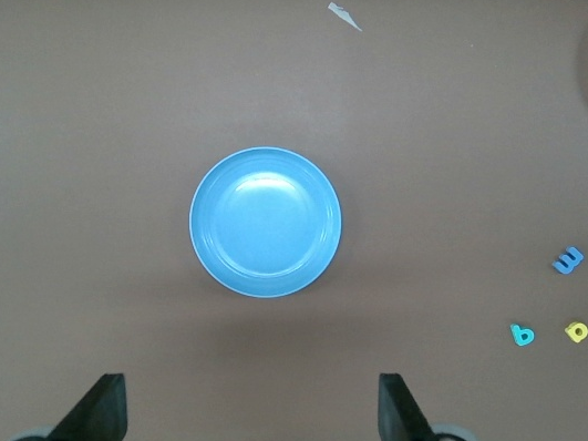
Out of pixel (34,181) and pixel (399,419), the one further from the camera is pixel (34,181).
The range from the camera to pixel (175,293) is 584 millimeters.
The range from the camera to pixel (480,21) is 567 millimeters.
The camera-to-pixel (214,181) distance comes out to 554 millimeters.
